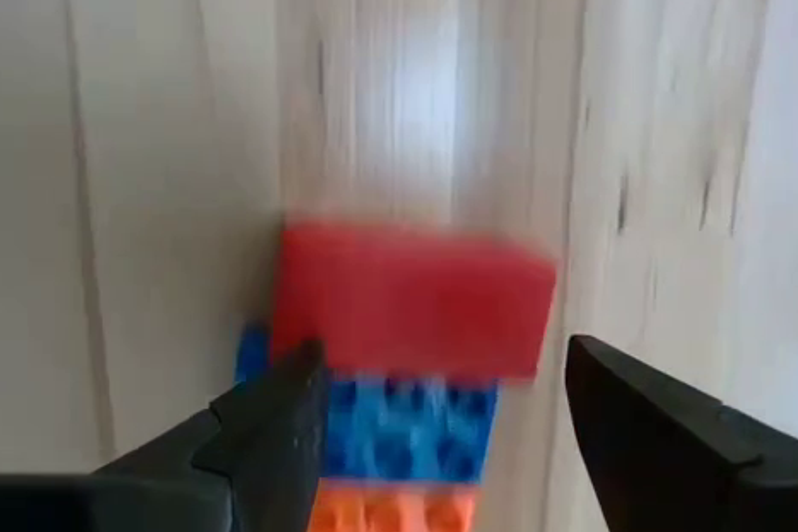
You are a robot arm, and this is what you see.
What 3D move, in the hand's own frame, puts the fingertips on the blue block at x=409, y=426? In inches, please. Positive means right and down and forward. -0.3, 1.0, 0.5
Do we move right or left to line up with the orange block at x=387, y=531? left
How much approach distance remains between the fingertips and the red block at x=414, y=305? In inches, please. 0.4
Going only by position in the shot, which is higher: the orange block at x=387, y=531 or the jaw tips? The jaw tips.
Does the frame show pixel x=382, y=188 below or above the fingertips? Above.
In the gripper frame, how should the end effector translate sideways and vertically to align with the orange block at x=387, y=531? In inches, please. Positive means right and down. -0.5, 2.1
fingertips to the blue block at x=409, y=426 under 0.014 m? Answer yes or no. No.
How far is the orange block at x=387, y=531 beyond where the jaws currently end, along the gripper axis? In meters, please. 0.009
